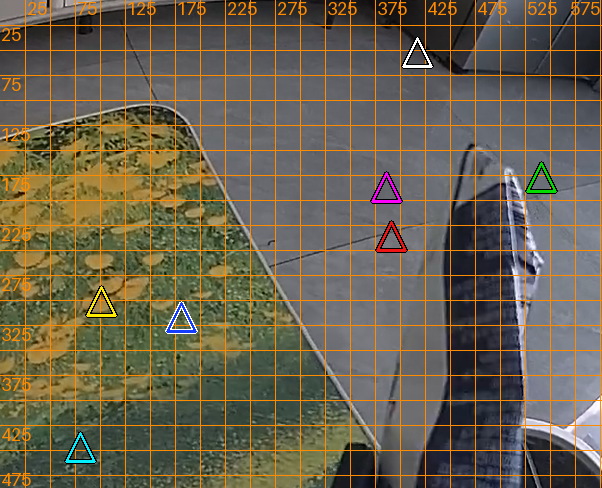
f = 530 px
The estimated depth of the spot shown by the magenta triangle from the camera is 112 cm.
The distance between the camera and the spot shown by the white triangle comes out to 167 cm.
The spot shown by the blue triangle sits 26 cm from the camera.
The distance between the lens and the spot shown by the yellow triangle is 26 cm.
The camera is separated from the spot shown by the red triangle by 102 cm.
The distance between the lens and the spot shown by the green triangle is 132 cm.
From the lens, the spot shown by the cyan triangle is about 21 cm away.
